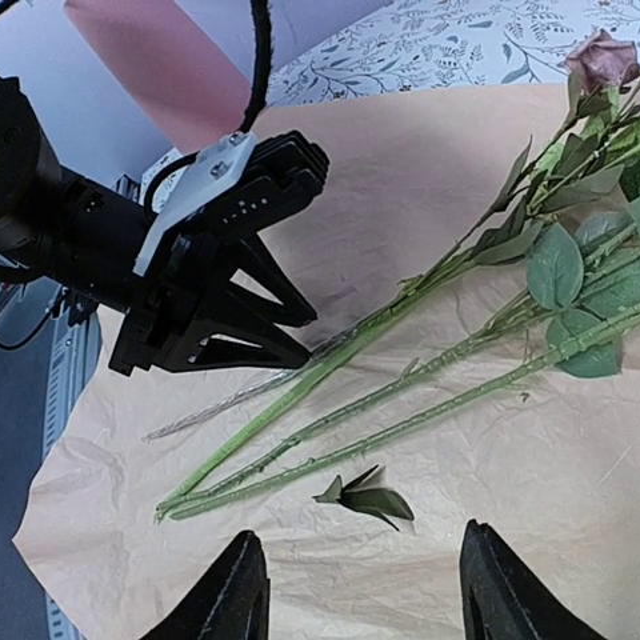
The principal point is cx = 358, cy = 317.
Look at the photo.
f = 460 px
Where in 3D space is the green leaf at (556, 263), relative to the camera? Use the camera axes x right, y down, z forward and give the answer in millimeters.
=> (101, -28, 215)
